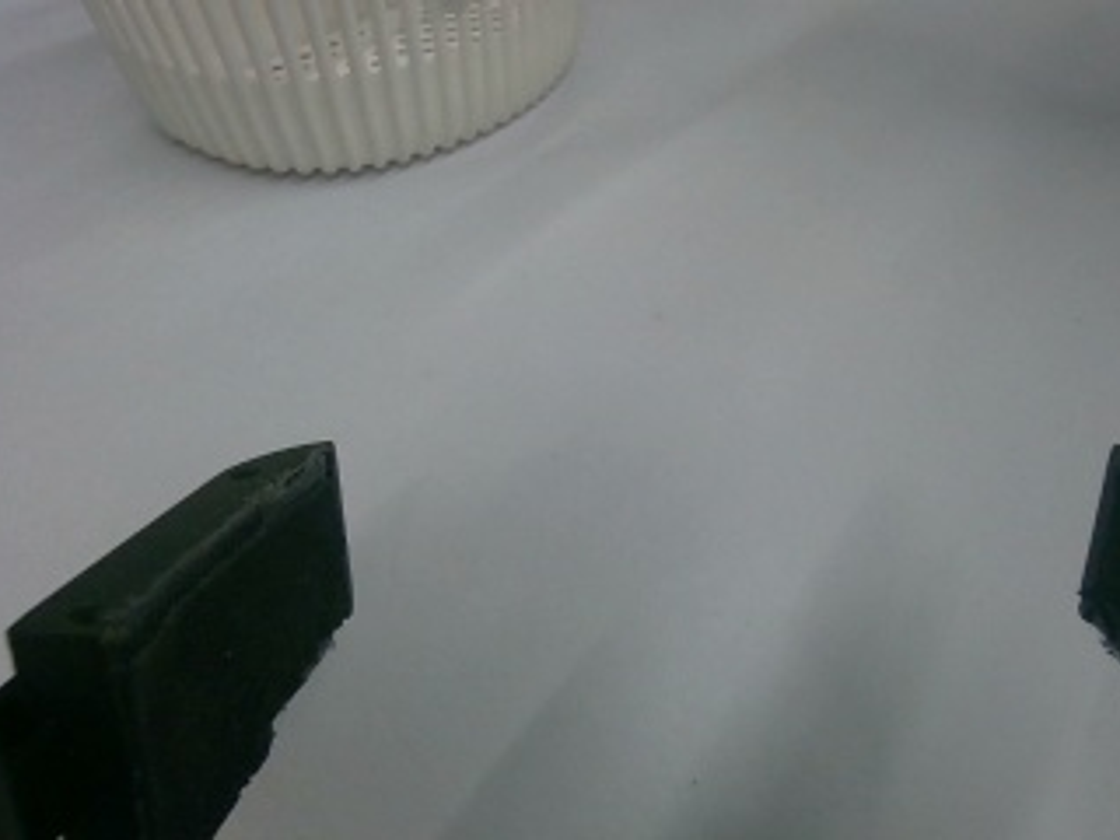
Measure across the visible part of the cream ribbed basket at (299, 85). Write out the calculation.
Actual size ~ 12.1 cm
Opposite edges: (134, 85), (551, 85)
Apparent size = 551 - 134 = 417 px
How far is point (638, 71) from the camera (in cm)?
28.7
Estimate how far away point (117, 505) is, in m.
0.15
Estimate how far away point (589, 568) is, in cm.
15.3
